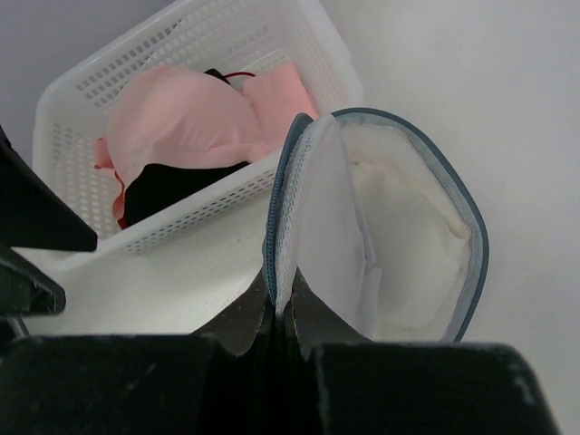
quick q: the point at (572, 130) farther from cam than the point at (292, 46)? Reply YES or NO.

NO

what depth is the point at (571, 142) at

31.5 centimetres

Compute the norm of the vector from the point at (519, 49) to the point at (292, 46).

24.7 centimetres

How far are the point at (239, 138) and the point at (572, 130) from each other?

31.1 centimetres

Say which is more distant from the camera: the point at (519, 49) or the point at (327, 322).

the point at (519, 49)

I want to know how far the point at (327, 322) is from the point at (261, 209).

32.1 centimetres

Along the viewing direction, how far away is the point at (261, 209)?

40.1 centimetres

